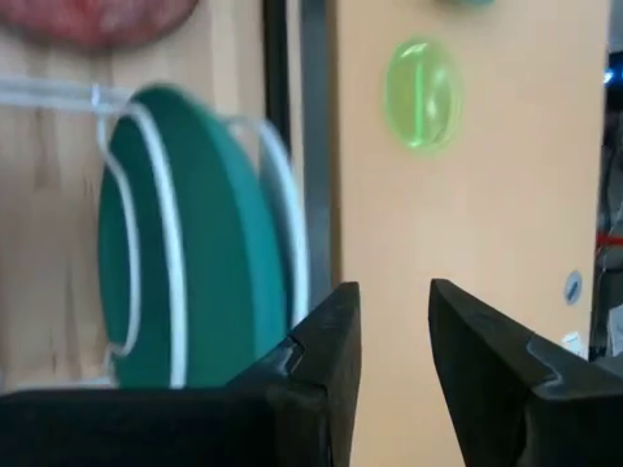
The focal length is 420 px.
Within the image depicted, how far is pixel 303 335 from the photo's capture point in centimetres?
7.4

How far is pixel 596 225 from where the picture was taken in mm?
892

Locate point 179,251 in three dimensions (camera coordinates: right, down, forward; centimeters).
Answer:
(-7.3, 1.0, 24.2)

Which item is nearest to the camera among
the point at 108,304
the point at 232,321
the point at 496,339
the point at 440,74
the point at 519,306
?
the point at 496,339

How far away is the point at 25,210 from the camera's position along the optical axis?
34.4cm

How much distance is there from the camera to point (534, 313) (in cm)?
78.8

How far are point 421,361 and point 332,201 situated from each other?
0.296m

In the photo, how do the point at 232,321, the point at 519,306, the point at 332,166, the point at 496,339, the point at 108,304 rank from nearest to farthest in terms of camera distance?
1. the point at 496,339
2. the point at 232,321
3. the point at 108,304
4. the point at 332,166
5. the point at 519,306

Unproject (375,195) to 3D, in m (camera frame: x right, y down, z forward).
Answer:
(0.084, -0.049, 0.538)

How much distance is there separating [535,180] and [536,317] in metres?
0.270

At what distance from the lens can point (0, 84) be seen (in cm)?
33.2

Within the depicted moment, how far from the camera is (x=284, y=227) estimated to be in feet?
0.731

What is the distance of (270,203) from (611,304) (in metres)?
2.683

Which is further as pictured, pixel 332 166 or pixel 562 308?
pixel 562 308

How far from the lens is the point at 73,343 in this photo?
370 mm

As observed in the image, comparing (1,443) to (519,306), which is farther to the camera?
(519,306)

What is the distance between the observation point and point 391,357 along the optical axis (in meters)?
0.590

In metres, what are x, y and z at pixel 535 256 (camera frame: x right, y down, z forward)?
(0.426, 0.043, 0.764)

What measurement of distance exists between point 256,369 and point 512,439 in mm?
39

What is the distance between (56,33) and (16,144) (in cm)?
8.9

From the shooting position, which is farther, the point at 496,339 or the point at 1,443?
the point at 496,339

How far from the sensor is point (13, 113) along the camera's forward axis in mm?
336

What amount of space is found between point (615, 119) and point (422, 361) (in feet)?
7.522
